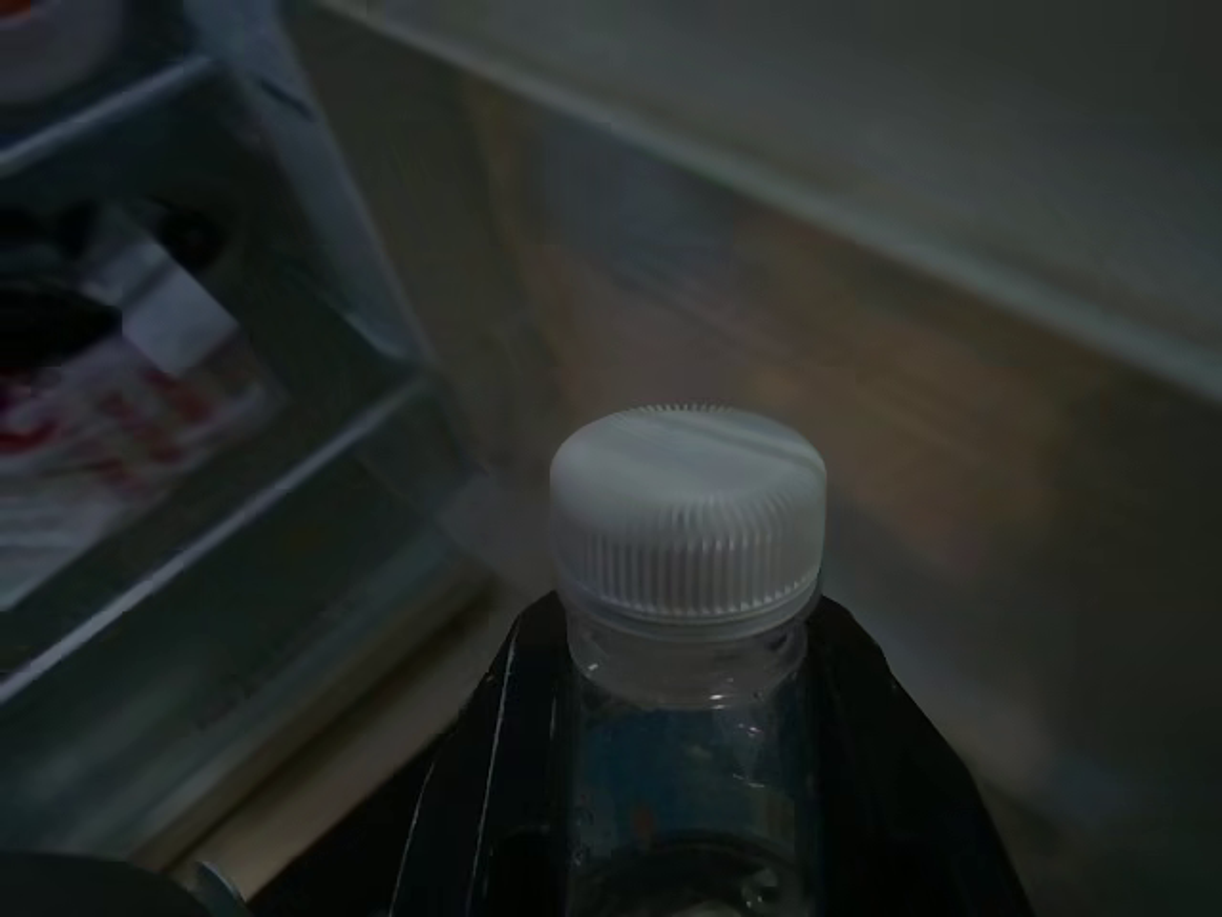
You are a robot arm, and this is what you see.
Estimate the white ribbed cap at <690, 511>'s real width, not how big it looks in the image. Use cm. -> 2.6 cm
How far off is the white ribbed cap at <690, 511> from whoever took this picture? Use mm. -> 68 mm
